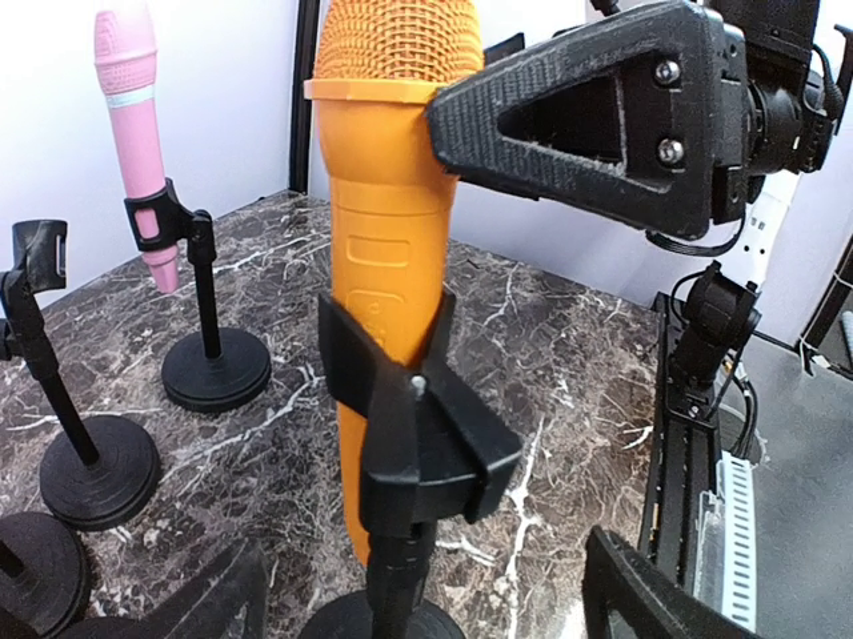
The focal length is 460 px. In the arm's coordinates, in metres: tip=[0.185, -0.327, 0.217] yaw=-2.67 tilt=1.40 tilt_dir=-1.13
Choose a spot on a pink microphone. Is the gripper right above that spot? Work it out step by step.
Pink microphone: pixel (125, 47)
Going straight down, the gripper lands: below the picture
Gap right in the picture ≈ -0.198 m
Gap up in the picture ≈ 0.224 m
Picture right, in the arm's axes = (cos(yaw), sin(yaw)) = (cos(-2.67), sin(-2.67)) = (-0.891, -0.454)
Picture up, in the arm's axes = (-sin(yaw), cos(yaw)) = (0.454, -0.891)
Move = gap right × picture right + gap up × picture up = -0.198 × (-0.891, -0.454) + 0.224 × (0.454, -0.891) = (0.278, -0.110) m
New position = tip + move = (0.185, -0.327) + (0.278, -0.110) = (0.463, -0.437) m
Distance to move = √(0.278² + (-0.110)²) = 0.299 m
Lined up (within 0.02 m)? 0.299 ≥ 0.02, so no
